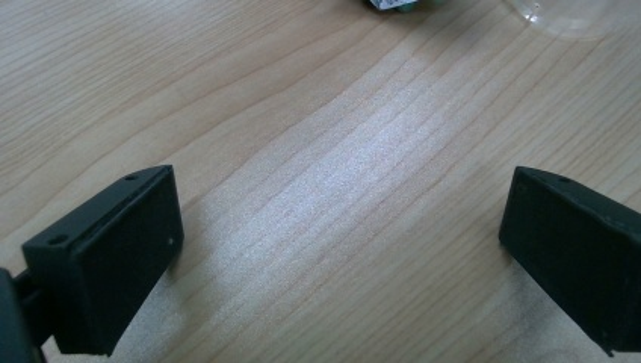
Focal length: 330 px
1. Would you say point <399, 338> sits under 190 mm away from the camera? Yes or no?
yes
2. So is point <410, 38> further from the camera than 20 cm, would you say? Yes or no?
no
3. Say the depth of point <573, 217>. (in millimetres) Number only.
66
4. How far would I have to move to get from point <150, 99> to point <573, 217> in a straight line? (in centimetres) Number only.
12.8
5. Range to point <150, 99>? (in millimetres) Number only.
116
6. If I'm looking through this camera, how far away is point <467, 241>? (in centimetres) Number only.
9.9
